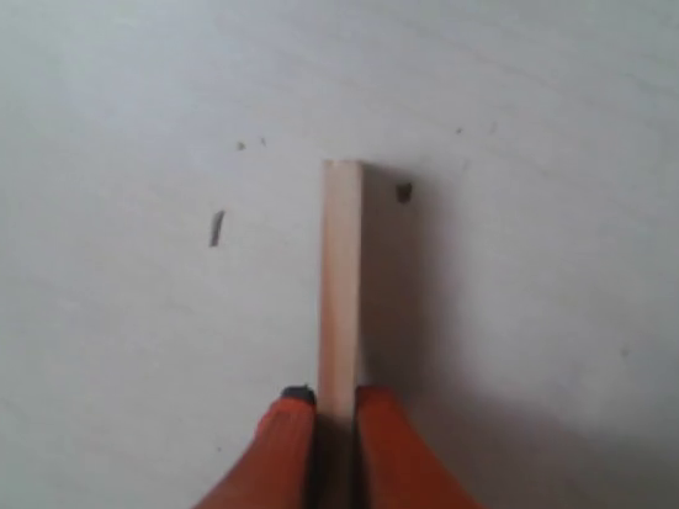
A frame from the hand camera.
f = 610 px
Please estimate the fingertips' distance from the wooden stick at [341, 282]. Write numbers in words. Four centimetres.
